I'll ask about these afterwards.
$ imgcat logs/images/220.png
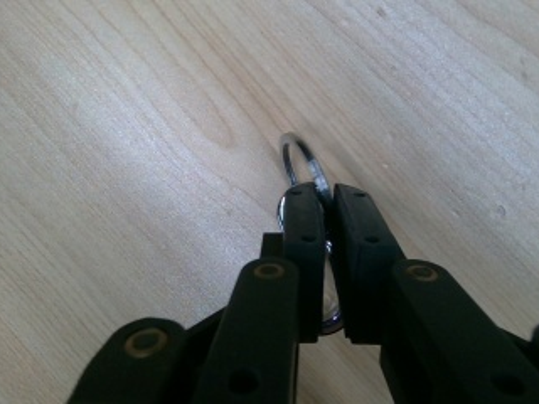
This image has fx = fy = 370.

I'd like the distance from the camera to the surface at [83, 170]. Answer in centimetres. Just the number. 12.7
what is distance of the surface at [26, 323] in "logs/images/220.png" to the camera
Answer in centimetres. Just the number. 13.4
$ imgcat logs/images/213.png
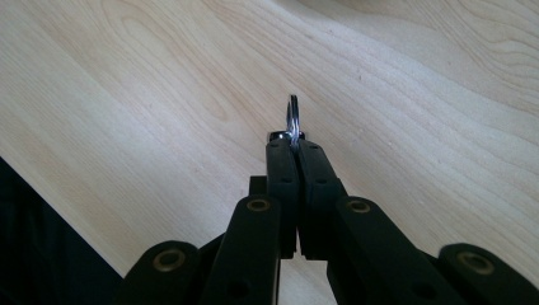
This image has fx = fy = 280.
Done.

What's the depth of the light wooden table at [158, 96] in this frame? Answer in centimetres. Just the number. 19.3
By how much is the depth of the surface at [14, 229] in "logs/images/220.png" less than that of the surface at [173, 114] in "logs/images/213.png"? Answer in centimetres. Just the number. 6.0
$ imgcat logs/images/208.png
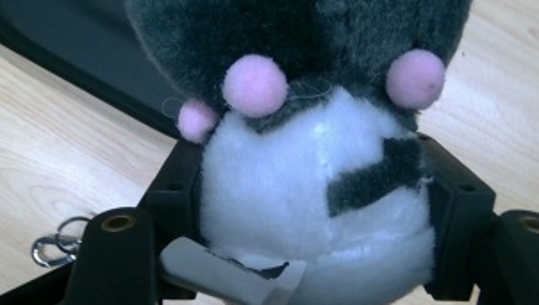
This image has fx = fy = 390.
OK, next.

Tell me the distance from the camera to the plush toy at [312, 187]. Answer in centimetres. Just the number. 6.9
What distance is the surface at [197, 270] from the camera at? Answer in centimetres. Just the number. 7.0
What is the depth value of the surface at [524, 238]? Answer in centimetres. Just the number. 6.6
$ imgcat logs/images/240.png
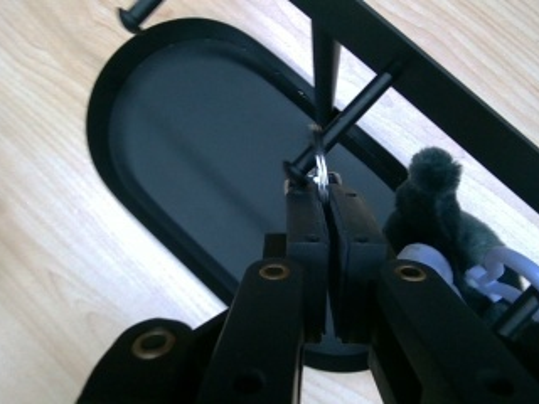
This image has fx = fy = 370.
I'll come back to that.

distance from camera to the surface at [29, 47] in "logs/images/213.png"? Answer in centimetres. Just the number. 20.1
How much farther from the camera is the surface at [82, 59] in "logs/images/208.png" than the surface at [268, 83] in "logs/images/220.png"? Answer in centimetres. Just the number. 18.4
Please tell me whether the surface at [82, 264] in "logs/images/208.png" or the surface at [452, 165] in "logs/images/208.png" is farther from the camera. surface at [452, 165] in "logs/images/208.png"
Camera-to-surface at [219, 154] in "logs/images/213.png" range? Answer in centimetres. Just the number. 18.9
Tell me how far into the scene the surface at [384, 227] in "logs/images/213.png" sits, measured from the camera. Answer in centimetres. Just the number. 6.5
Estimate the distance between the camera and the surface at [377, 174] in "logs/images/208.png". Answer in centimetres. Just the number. 7.2
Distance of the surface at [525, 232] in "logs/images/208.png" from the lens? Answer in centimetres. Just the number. 6.7
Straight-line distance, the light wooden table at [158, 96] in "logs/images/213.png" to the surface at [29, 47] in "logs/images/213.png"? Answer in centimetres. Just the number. 10.5
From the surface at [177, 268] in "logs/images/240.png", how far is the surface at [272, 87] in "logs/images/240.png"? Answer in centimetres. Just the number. 16.0
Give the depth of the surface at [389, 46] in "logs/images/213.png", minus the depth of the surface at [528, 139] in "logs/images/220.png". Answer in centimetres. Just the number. 7.2
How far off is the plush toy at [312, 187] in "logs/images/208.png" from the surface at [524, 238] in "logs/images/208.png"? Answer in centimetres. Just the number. 3.7
